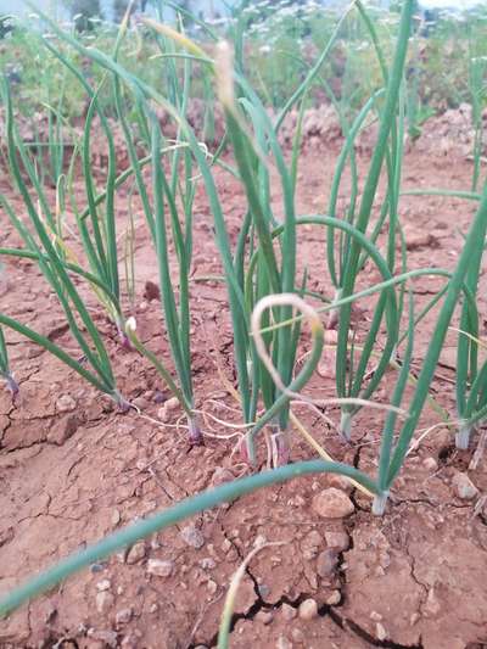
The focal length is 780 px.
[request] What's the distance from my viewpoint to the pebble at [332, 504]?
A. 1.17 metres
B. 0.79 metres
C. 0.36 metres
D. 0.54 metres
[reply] D
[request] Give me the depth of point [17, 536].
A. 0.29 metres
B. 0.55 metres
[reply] B
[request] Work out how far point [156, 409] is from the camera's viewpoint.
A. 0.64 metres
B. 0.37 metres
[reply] A
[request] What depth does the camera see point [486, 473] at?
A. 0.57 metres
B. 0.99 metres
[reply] A
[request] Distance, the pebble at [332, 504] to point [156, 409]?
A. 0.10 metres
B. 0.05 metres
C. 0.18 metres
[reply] C
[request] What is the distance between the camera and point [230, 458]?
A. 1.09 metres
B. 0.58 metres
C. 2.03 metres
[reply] B
